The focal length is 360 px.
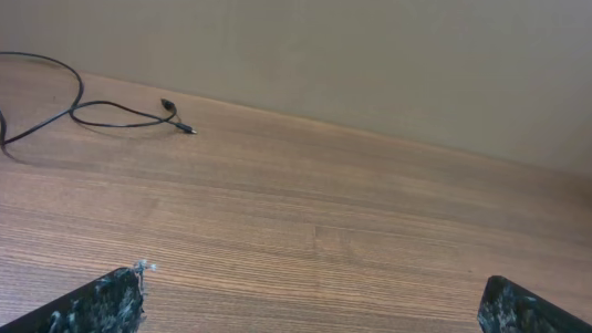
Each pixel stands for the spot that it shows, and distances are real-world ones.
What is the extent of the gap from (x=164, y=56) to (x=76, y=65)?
13.9cm

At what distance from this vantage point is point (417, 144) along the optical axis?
0.64 metres

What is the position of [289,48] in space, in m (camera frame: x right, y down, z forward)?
(-0.010, -0.188, 0.568)

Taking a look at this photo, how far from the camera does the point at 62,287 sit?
27.0 centimetres

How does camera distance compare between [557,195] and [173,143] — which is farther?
[557,195]

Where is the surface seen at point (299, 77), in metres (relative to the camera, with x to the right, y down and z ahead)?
(0.006, -0.147, 0.594)

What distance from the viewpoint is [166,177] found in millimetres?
404

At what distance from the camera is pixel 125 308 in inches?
3.57

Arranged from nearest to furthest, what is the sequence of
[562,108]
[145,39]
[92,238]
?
[92,238], [145,39], [562,108]

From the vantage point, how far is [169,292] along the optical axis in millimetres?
284

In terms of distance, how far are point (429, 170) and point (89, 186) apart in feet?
1.52

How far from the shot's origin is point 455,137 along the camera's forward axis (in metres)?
0.65

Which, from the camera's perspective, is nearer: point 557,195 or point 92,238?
point 92,238

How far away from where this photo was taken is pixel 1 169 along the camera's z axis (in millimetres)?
359

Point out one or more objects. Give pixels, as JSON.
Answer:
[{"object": "top cable", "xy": [72, 107]}]

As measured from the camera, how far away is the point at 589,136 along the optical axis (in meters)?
0.65

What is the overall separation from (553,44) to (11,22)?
84.4cm

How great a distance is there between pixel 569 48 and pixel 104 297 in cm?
72.7
